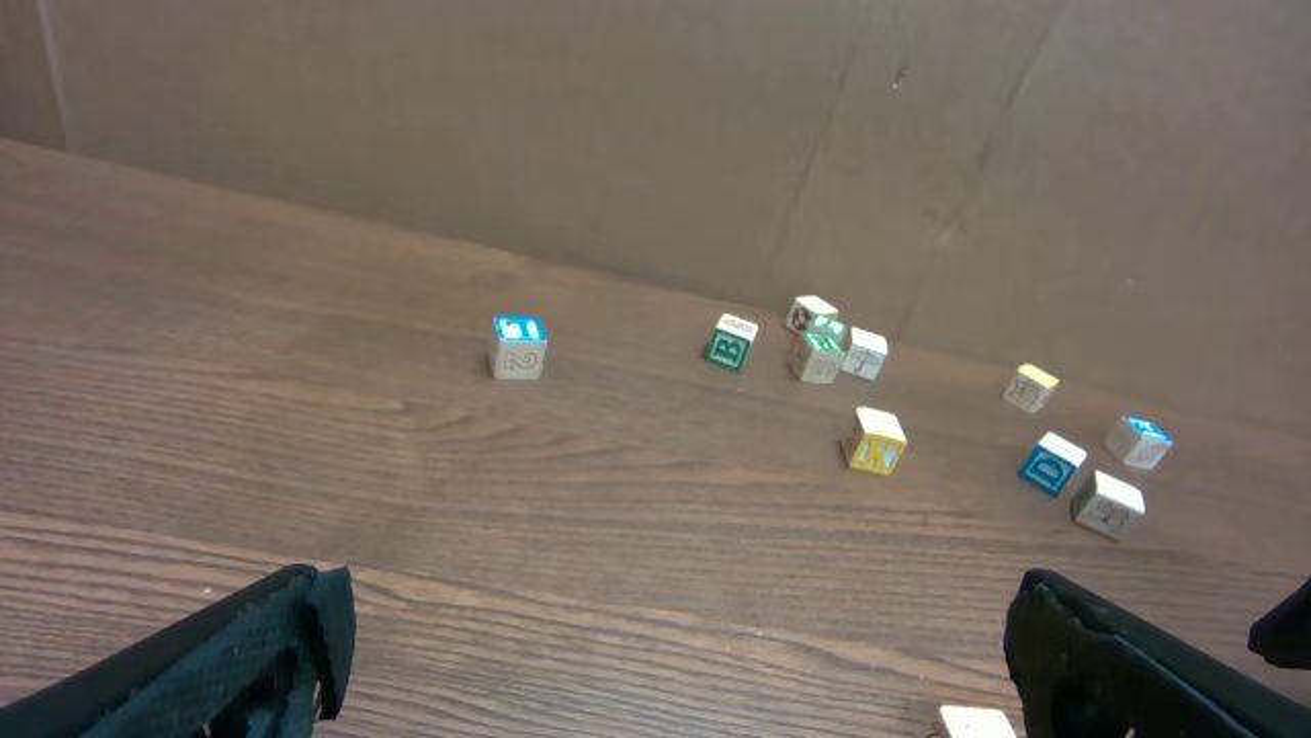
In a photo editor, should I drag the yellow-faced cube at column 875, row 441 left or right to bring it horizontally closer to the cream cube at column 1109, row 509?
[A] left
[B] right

B

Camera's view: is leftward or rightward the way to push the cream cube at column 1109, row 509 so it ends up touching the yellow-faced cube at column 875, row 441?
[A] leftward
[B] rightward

A

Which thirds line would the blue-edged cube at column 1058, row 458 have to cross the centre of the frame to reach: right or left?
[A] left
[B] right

A

